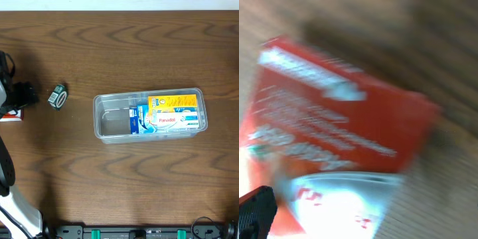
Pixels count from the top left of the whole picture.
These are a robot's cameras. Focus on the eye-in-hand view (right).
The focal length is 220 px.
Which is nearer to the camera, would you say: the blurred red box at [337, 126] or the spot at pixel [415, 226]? The blurred red box at [337, 126].
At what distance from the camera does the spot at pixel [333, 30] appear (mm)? Roughly 109 mm.
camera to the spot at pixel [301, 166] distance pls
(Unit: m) Roughly 0.09 m.
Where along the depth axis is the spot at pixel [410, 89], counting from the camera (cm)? Roughly 11 cm.
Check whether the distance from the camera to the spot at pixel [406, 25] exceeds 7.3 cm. Yep.
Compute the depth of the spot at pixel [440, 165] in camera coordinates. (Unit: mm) Roughly 118 mm.
